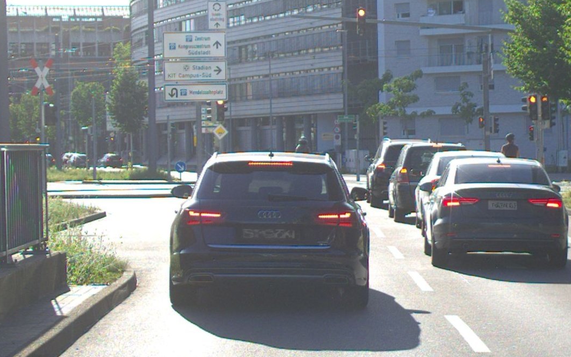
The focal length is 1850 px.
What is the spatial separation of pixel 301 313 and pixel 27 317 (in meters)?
2.95

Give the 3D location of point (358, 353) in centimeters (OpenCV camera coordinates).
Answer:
(54, 128, 1363)

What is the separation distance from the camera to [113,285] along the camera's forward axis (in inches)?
714

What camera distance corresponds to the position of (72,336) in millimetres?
13447

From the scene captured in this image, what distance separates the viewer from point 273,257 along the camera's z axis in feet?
52.0

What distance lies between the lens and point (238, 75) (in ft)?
190

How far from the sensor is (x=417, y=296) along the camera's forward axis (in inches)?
758

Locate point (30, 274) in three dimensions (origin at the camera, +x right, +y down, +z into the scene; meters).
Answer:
(-2.08, 0.77, 15.14)

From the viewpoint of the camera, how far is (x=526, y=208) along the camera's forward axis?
907 inches

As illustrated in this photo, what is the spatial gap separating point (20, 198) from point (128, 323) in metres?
1.38

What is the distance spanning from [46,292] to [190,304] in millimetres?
1387

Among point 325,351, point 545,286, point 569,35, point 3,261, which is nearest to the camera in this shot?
point 325,351

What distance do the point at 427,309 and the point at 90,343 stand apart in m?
4.45

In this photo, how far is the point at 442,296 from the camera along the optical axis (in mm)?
19182

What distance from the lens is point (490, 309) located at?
17.7 meters

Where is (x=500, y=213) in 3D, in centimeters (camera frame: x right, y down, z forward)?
(267, 43, 2296)

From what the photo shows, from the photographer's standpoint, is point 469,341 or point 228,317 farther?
point 228,317

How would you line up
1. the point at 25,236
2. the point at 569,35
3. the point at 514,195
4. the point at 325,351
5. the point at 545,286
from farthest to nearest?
the point at 569,35
the point at 514,195
the point at 545,286
the point at 25,236
the point at 325,351

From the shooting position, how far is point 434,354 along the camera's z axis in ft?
44.9

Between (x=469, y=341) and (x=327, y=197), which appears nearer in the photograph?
(x=469, y=341)

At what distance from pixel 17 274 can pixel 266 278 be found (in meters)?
2.18

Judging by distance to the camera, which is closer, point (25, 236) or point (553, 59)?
point (25, 236)

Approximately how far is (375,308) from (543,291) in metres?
3.55
